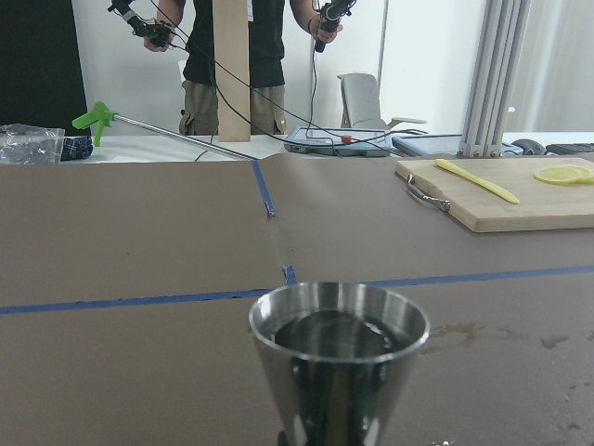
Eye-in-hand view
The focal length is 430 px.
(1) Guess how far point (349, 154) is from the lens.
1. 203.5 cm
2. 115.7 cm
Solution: 2. 115.7 cm
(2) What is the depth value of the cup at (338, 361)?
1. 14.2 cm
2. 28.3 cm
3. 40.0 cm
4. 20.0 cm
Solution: 1. 14.2 cm
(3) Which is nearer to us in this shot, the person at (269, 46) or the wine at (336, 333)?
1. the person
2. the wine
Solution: 2. the wine
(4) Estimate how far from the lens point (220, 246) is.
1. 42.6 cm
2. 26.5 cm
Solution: 1. 42.6 cm
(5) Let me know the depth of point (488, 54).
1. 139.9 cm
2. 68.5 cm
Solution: 2. 68.5 cm
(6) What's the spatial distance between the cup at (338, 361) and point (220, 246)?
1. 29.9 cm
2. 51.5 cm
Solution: 1. 29.9 cm
